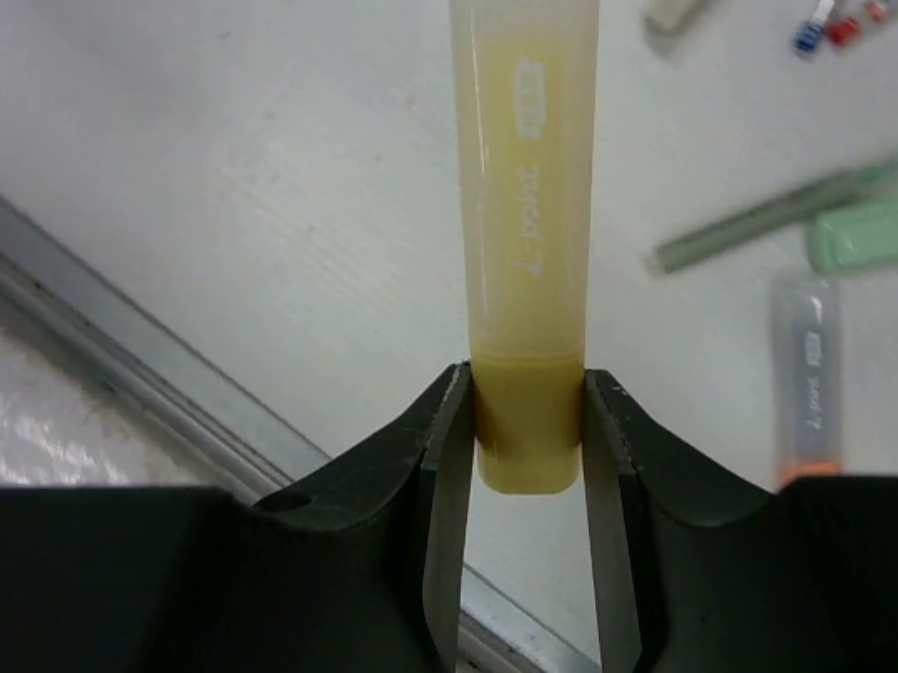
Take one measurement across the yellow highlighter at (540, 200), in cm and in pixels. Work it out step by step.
Physical size ≈ 2.3 cm
Edges: (463, 200), (589, 200)
Size in pixels = 589 - 463 = 126 px
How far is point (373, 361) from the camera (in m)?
0.281
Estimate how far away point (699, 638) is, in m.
0.053
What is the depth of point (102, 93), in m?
0.272
